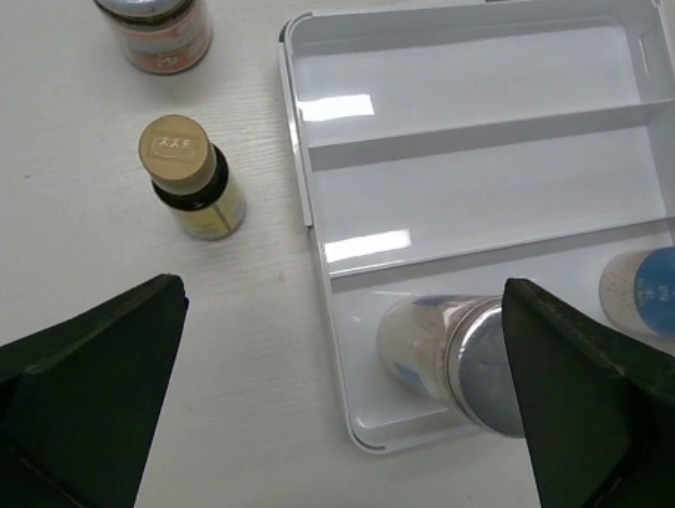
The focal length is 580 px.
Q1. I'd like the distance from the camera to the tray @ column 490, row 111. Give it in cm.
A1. About 40.2 centimeters.

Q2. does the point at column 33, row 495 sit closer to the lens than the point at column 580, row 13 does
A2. Yes

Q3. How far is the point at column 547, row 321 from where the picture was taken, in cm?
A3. Its depth is about 11.1 centimeters.

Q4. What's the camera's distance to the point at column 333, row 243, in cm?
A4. About 38.2 centimeters.

